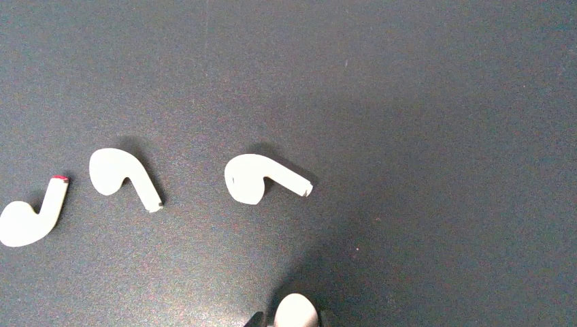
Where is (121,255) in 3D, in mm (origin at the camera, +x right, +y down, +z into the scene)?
(-68, 37, 121)

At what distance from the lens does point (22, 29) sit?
0.131 metres

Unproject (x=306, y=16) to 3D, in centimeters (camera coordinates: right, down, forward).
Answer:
(0.8, -5.8, 11.5)

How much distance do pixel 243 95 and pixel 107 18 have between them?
70 mm

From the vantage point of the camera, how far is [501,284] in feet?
0.337

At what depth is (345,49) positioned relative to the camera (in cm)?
11.3

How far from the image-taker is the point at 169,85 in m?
0.121

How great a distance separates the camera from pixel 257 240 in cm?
11.4

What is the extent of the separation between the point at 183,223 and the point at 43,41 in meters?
0.103

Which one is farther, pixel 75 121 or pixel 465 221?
pixel 75 121

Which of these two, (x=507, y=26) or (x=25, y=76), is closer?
(x=507, y=26)

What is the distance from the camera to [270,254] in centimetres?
11.3

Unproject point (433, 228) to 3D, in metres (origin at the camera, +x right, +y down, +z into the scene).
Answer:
(0.054, 0.023, 0.106)

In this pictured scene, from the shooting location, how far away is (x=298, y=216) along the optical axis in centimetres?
11.2

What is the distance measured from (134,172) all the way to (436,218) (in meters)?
0.117

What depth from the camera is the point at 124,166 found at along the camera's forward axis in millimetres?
117

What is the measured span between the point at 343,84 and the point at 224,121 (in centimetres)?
4.9

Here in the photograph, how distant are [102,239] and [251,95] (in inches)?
3.40

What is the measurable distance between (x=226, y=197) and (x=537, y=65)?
0.407ft

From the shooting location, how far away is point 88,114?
126 mm
